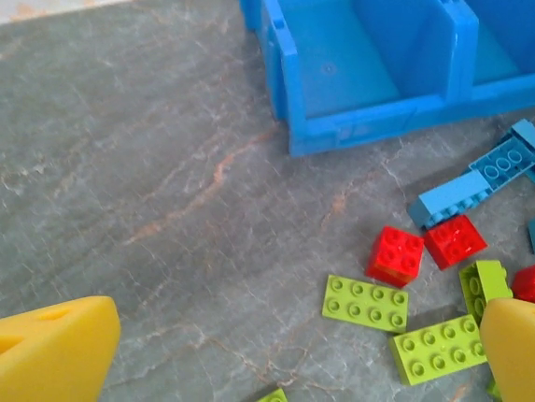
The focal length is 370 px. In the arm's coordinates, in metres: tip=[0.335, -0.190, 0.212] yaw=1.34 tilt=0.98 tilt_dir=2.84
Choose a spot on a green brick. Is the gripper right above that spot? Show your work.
Green brick: pixel (353, 301)
Spot straight below the gripper: (278, 365)
Offset right in the picture ≈ 0.056 m
Offset up in the picture ≈ 0.044 m
Picture right, in the arm's axes = (cos(yaw), sin(yaw)) = (cos(1.34), sin(1.34)) = (0.229, 0.973)
Picture up, in the arm's axes = (-sin(yaw), cos(yaw)) = (-0.973, 0.229)
Move = offset right * picture right + offset up * picture up = 0.056 * (0.229, 0.973) + 0.044 * (-0.973, 0.229) = (-0.030, 0.065) m
New position = tip + move = (0.335, -0.190) + (-0.030, 0.065) = (0.305, -0.125) m
Length of the move = sqrt((-0.030)^2 + 0.065^2) = 0.072 m
Lined up (within 0.02 m)? 0.072 >= 0.02, so no
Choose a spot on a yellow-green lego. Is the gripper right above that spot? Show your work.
Yellow-green lego: pixel (484, 284)
Spot straight below the gripper: (278, 365)
Offset right in the picture ≈ 0.150 m
Offset up in the picture ≈ 0.051 m
Picture right, in the arm's axes = (cos(yaw), sin(yaw)) = (cos(1.34), sin(1.34)) = (0.229, 0.973)
Picture up, in the arm's axes = (-sin(yaw), cos(yaw)) = (-0.973, 0.229)
Move = offset right * picture right + offset up * picture up = 0.150 * (0.229, 0.973) + 0.051 * (-0.973, 0.229) = (-0.015, 0.158) m
New position = tip + move = (0.335, -0.190) + (-0.015, 0.158) = (0.320, -0.032) m
Length of the move = sqrt((-0.015)^2 + 0.158^2) = 0.159 m
Lined up (within 0.02 m)? 0.159 >= 0.02, so no
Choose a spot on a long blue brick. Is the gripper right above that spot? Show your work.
Long blue brick: pixel (461, 193)
Spot straight below the gripper: (278, 365)
Offset right in the picture ≈ 0.150 m
Offset up in the picture ≈ 0.126 m
Picture right, in the arm's axes = (cos(yaw), sin(yaw)) = (cos(1.34), sin(1.34)) = (0.229, 0.973)
Picture up, in the arm's axes = (-sin(yaw), cos(yaw)) = (-0.973, 0.229)
Move = offset right * picture right + offset up * picture up = 0.150 * (0.229, 0.973) + 0.126 * (-0.973, 0.229) = (-0.088, 0.175) m
New position = tip + move = (0.335, -0.190) + (-0.088, 0.175) = (0.247, -0.015) m
Length of the move = sqrt((-0.088)^2 + 0.175^2) = 0.196 m
Lined up (within 0.02 m)? 0.196 >= 0.02, so no
